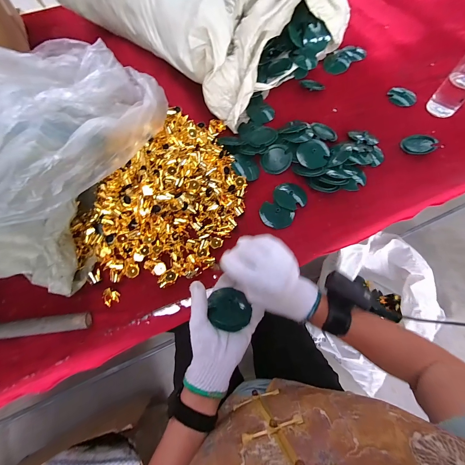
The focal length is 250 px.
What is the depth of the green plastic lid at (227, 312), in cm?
42.7
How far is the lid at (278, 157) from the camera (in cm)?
60.2
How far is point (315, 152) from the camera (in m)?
0.614
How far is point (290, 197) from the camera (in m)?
0.561
